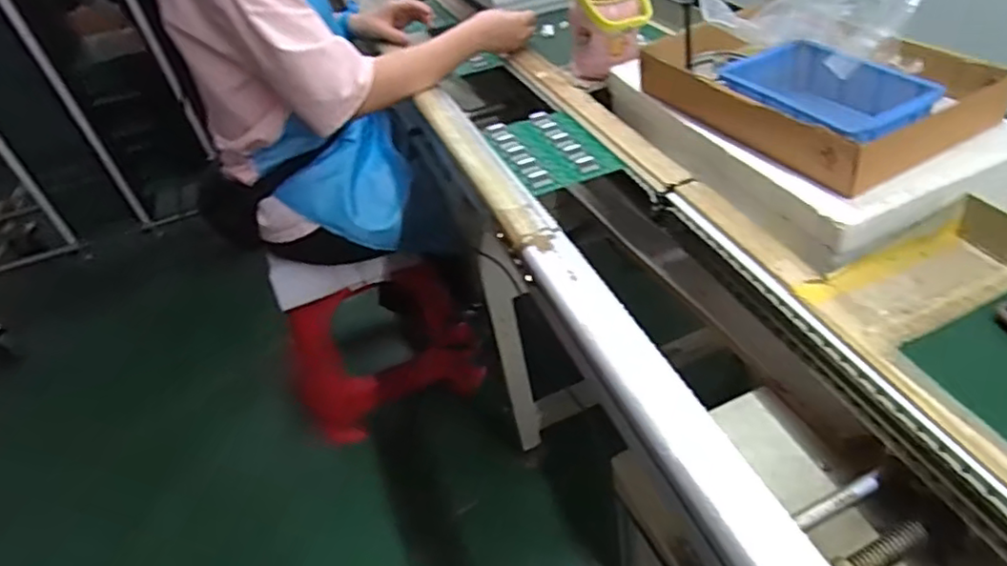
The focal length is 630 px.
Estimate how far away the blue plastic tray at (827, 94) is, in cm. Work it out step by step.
Opposite edges: (734, 60), (916, 121)
True span ≈ 20.4 cm
Span in pixels = √((916 - 734)² + (121 - 60)²) = 192 px
Depth = focal length × true span / span in pixels = 630 × 20.4 / 192 = 66.9 cm
